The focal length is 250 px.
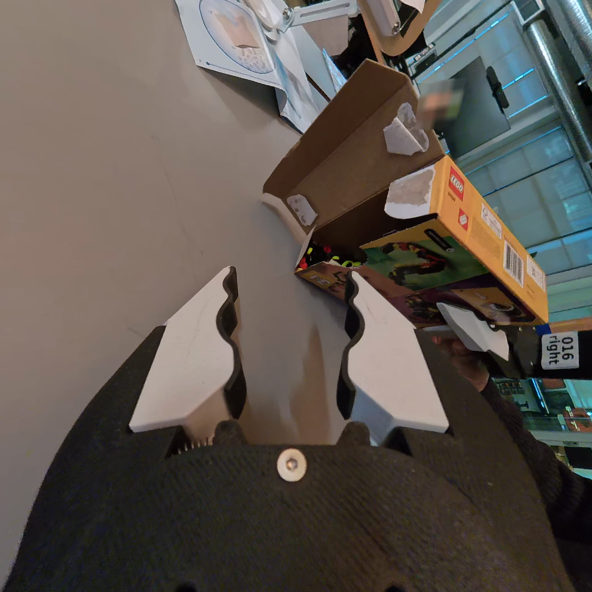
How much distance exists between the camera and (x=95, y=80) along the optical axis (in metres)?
0.148

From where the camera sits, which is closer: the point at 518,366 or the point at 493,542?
the point at 493,542

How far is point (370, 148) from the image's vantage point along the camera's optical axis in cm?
16.2

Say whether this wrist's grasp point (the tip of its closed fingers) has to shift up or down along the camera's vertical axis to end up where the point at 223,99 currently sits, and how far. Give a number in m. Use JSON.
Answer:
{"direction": "up", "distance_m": 0.174}

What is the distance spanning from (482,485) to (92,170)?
7.83 inches

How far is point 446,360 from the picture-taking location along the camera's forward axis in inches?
3.10

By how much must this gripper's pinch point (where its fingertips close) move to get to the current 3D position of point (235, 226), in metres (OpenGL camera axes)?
(-0.049, 0.042, -0.049)

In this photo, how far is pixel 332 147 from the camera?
177 millimetres

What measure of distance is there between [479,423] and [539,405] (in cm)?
638.6

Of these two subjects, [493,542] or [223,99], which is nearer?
[493,542]

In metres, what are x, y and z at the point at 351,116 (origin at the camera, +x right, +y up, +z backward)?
(0.035, 0.113, -0.156)

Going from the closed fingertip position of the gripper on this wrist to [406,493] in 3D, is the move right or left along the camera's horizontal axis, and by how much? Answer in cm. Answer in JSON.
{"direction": "right", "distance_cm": 2.1}

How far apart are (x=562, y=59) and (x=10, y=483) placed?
7.648 meters

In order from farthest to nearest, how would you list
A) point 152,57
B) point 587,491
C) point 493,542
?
point 587,491 → point 152,57 → point 493,542

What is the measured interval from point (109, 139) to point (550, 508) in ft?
1.905

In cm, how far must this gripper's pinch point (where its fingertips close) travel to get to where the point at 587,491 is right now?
48.0

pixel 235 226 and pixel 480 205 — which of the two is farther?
pixel 235 226

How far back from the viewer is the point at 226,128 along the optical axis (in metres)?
0.228

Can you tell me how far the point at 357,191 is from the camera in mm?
181

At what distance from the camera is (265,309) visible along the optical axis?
19.9cm

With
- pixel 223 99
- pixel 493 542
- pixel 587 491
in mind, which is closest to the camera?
pixel 493 542

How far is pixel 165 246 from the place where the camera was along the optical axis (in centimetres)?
15.2

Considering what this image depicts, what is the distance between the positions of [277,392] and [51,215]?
16.3 centimetres

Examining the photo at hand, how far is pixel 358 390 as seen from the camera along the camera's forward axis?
0.069 m

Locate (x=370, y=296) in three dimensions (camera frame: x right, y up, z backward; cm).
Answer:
(3.3, 0.0, -10.9)

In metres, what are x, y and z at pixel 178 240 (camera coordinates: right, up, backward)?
(-0.076, 0.036, -0.159)

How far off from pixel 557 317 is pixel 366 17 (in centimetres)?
621.1
